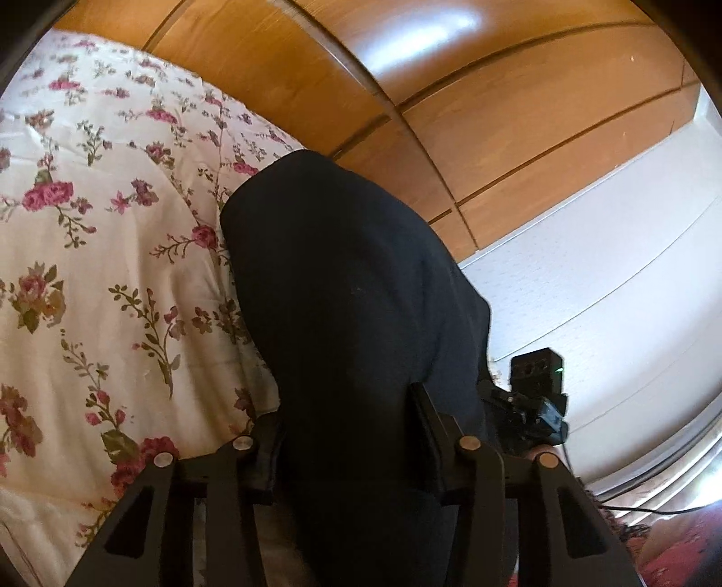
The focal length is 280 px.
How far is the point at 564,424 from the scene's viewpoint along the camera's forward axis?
0.243 meters

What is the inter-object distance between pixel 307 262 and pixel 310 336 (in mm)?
30

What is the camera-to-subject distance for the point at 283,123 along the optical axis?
0.355 meters

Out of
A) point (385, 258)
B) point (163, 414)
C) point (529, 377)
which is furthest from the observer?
point (529, 377)

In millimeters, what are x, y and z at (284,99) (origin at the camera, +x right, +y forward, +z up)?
(-106, 316, 325)

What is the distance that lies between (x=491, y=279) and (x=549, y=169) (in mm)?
483

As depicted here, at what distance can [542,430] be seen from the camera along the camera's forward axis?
0.758 ft

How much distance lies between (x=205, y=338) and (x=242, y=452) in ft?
0.173

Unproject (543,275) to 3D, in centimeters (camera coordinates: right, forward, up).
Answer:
(70.4, 85.0, 14.4)

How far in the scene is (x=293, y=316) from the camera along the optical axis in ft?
0.337

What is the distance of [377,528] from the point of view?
0.079 m

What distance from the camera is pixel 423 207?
0.673m

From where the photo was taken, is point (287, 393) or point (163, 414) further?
point (287, 393)

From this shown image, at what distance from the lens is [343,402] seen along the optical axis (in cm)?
9.3

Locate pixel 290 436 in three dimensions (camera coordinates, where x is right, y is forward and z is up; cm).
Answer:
(-2.3, 9.2, -4.5)

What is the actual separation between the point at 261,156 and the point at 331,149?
0.837 ft

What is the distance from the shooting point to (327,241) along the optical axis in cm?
11.0

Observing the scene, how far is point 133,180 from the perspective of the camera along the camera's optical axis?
97 mm

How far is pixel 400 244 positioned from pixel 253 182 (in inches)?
3.30

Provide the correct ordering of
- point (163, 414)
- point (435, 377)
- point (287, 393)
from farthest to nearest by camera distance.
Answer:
point (435, 377) → point (287, 393) → point (163, 414)

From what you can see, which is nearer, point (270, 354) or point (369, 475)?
point (369, 475)

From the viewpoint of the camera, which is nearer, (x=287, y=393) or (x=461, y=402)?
(x=287, y=393)

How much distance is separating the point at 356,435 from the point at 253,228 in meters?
0.099
